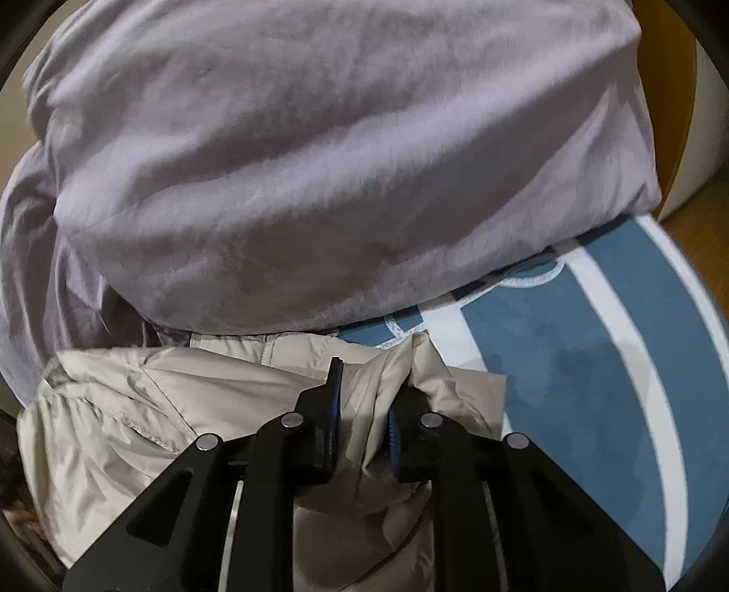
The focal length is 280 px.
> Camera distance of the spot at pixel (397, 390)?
3.8 inches
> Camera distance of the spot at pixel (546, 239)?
6.7 inches
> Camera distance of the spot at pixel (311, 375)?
7.2 inches
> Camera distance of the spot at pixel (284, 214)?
4.8 inches
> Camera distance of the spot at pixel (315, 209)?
4.9 inches
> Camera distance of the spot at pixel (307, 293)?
6.8 inches
